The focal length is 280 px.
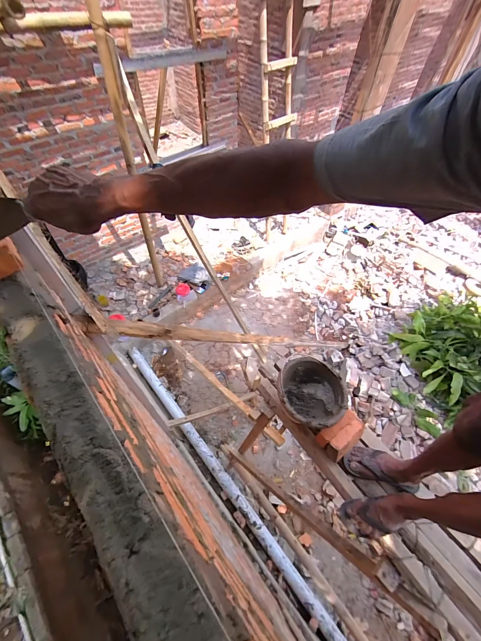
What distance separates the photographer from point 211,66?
7.014 feet

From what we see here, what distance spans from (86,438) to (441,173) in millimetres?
461

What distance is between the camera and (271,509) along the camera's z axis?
1.565 meters

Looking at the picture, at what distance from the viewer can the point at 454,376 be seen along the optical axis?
207.8cm

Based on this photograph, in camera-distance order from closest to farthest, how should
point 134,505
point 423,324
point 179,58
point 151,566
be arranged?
point 151,566 → point 134,505 → point 179,58 → point 423,324

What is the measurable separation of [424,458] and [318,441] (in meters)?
0.322

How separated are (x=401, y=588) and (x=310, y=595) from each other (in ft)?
4.155

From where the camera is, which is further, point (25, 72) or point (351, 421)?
point (25, 72)

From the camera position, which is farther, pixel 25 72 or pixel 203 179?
pixel 25 72

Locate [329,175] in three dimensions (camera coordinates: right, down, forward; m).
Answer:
(0.080, -0.131, 0.248)

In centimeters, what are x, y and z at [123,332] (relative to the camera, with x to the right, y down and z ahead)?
(-38.8, 3.9, 92.7)

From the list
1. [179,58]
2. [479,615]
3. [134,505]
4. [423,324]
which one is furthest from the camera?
[423,324]

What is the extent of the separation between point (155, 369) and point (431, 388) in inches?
92.59

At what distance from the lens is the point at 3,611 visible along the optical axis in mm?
1712

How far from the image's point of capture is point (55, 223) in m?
0.367

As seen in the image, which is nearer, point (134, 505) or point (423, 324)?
point (134, 505)

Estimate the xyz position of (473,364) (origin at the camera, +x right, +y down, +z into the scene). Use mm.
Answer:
(1801, 344, 2135)

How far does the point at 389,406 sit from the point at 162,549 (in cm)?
249.8

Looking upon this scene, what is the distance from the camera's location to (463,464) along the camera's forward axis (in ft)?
2.428

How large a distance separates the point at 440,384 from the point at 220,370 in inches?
70.68

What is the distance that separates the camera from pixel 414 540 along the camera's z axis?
2.892 feet

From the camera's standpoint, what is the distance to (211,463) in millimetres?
2173

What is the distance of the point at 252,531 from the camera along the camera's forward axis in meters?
1.955
